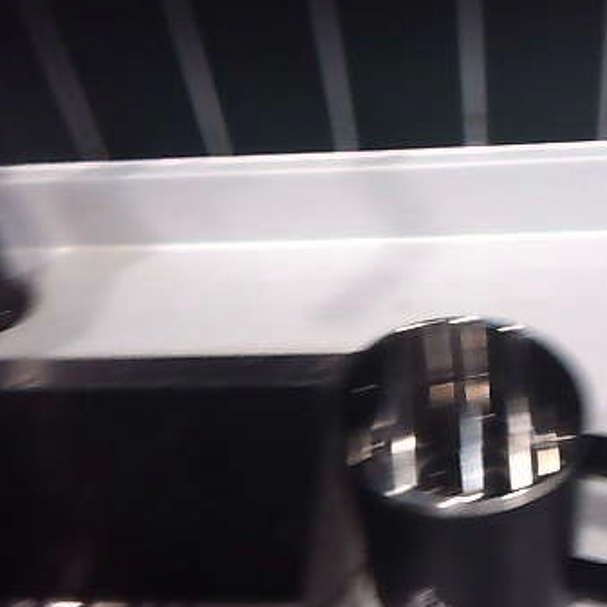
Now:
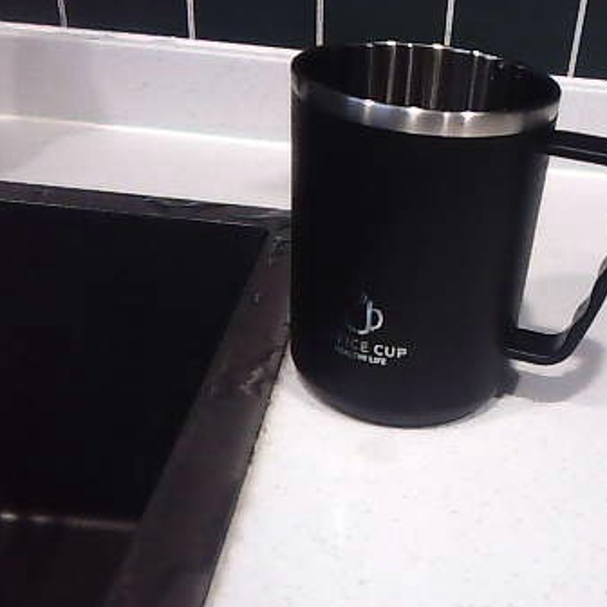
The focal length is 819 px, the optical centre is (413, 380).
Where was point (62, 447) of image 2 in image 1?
[175, 560]
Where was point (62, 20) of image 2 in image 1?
[100, 158]
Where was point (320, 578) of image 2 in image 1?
out of view
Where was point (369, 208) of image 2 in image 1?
[428, 551]
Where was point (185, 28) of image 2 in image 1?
[217, 146]
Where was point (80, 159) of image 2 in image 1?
[143, 307]
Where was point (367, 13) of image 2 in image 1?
[396, 110]
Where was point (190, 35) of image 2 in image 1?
[224, 152]
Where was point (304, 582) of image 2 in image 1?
out of view
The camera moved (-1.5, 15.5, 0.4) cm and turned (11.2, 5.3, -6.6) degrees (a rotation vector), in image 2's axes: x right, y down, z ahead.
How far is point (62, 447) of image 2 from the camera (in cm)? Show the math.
Same point in image 1: (175, 560)
Lens distortion: small
Corrected for the turn = (175, 560) rotated by (-11.2, -5.3, 6.6) degrees = (41, 710)
Shift in y = 710 - 447 = 263 px
Pixels from centre = 710 - 380 = 330 px
Depth = (focal length * move down - pixels from centre * move ahead) / shift = (819 * 15.5 - 330 * 0.4) / 263 = (12694.5 - 132) / 263 = 12562.5 / 263 = 47.8 cm
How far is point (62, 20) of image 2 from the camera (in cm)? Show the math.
Same point in image 1: (100, 158)
Lens distortion: small
Corrected for the turn = (100, 158) rotated by (-11.2, -5.3, 6.6) degrees = (43, 279)
Shift in y = 279 - 20 = 259 px
Pixels from centre = 279 - 380 = -101 px
Depth = (focal length * move down - pixels from centre * move ahead) / shift = (819 * 15.5 - (-101) * 0.4) / 259 = (12694.5 - (-40.4)) / 259 = 12734.9 / 259 = 49.2 cm
